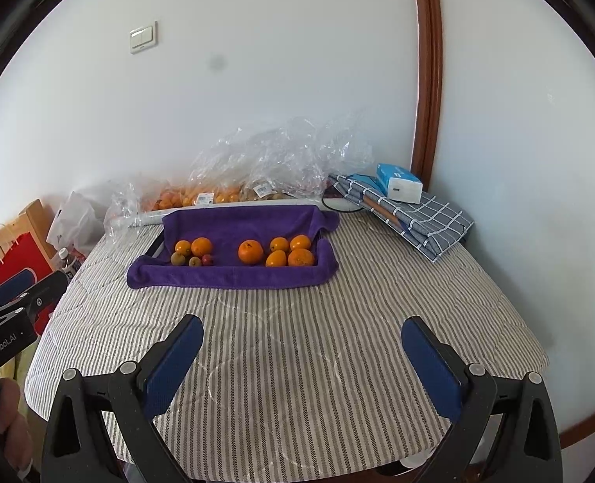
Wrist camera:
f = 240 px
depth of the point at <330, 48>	486 millimetres
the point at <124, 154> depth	569 millimetres
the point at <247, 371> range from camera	252 millimetres
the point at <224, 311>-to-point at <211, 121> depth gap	238 millimetres
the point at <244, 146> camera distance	601 millimetres
